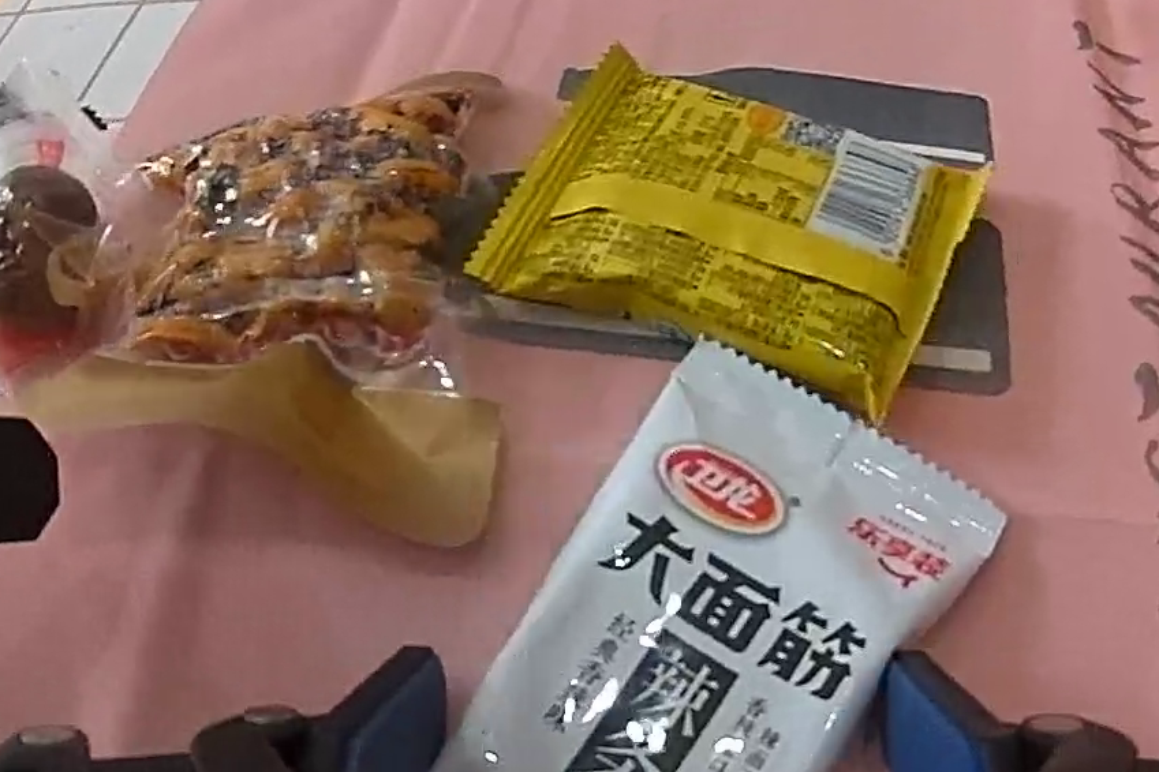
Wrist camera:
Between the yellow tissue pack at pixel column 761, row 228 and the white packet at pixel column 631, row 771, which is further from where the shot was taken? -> The yellow tissue pack
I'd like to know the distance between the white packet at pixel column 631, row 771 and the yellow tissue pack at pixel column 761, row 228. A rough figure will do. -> Approximately 4 in
